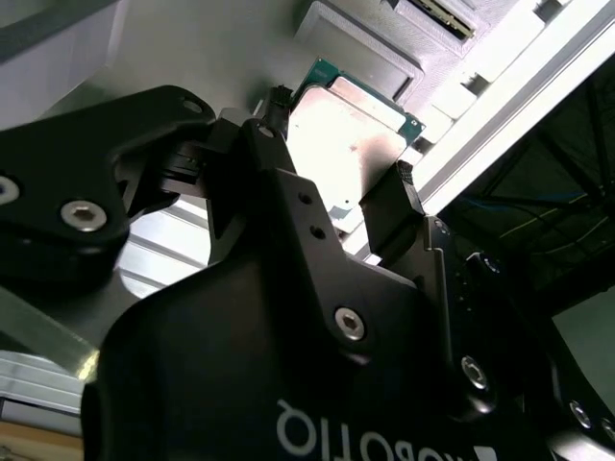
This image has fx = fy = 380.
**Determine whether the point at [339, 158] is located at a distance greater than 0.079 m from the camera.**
yes

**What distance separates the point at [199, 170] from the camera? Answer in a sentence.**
The point at [199, 170] lies at roughly 0.112 m from the camera.

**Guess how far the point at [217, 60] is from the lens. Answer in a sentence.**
The z-distance from the camera to the point at [217, 60] is 0.177 m.

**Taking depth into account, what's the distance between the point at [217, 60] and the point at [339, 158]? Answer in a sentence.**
The point at [217, 60] and the point at [339, 158] sit about 0.079 m from each other.

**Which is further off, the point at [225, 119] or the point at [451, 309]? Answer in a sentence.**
In terms of distance to the camera, between the point at [225, 119] and the point at [451, 309] the larger belongs to the point at [225, 119].

